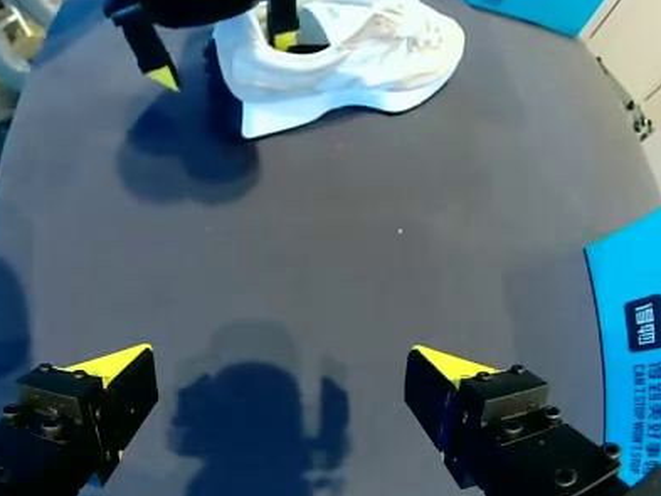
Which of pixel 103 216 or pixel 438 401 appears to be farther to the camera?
pixel 103 216

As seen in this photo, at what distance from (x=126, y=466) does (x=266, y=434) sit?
11.8 centimetres

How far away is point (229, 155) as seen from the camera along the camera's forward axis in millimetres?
295

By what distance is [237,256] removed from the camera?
0.272 metres

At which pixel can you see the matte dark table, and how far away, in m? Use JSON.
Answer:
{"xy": [396, 232], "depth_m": 0.303}

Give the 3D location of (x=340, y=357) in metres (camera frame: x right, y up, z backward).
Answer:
(0.009, -0.085, -0.266)

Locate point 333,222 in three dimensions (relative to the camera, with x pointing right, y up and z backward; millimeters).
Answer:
(3, 21, -295)

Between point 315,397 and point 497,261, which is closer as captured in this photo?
point 315,397

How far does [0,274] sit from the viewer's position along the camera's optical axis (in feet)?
0.720

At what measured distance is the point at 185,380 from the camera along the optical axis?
0.238 meters

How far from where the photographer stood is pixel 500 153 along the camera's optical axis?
35.5cm

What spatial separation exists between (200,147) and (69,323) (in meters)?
0.195

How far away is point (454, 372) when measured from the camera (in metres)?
0.095

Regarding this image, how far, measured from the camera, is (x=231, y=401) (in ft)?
0.790

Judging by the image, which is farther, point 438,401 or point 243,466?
point 243,466

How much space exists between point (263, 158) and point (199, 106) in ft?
0.286

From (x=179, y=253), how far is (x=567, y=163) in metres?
0.462

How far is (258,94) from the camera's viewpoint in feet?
0.874
